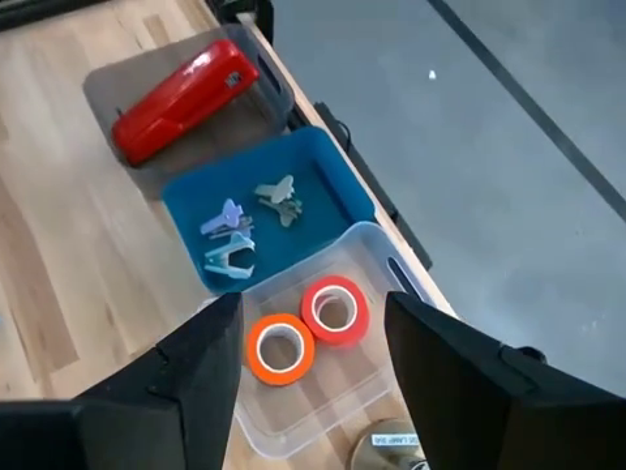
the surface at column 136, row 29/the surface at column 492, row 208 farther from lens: The surface at column 492, row 208.
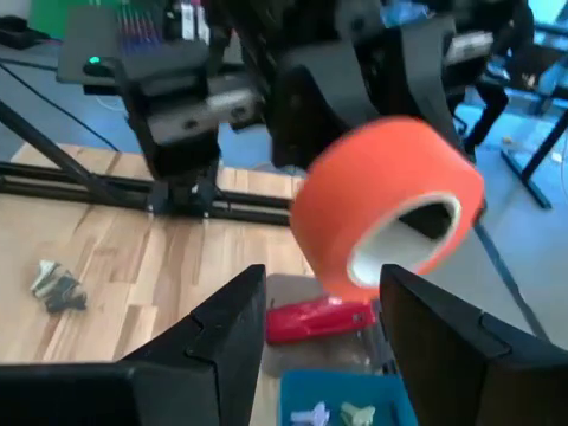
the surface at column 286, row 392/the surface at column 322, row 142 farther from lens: The surface at column 286, row 392.
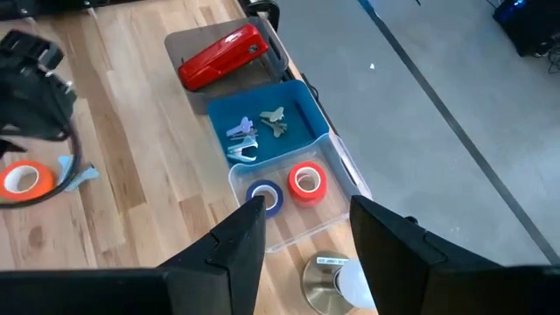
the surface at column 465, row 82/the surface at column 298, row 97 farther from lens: The surface at column 465, row 82.
